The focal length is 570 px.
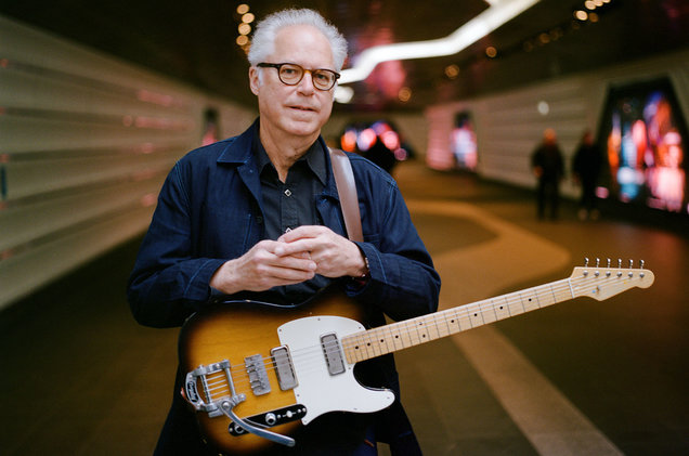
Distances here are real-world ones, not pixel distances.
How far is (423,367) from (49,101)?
5.89 metres

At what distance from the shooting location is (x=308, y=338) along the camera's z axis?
4.99 ft

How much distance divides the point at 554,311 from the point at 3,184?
19.4 feet

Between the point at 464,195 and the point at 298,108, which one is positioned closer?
the point at 298,108

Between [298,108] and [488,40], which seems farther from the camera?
[488,40]

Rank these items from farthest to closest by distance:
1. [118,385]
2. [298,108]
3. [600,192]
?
[600,192]
[118,385]
[298,108]

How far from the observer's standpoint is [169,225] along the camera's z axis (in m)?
1.51

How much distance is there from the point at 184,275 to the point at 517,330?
4.34 m

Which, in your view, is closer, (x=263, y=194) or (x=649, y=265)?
(x=263, y=194)

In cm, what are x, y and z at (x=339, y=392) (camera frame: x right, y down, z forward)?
(-1, 44, 153)

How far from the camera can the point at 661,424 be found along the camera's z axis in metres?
3.50

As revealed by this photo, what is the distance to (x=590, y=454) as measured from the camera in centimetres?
321

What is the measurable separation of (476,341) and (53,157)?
581 centimetres

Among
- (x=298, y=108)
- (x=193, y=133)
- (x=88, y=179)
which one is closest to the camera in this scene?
(x=298, y=108)

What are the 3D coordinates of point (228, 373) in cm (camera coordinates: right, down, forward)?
(-30, 37, 147)

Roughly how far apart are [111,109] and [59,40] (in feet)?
7.14

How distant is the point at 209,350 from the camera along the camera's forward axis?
147 centimetres

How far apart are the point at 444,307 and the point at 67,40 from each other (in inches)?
241

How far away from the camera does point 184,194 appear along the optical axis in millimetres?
1541

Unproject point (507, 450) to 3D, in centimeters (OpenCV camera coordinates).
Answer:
(93, 126, 326)

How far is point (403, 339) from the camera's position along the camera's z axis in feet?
5.23

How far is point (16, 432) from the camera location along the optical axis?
357 cm

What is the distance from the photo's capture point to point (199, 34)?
7156 mm
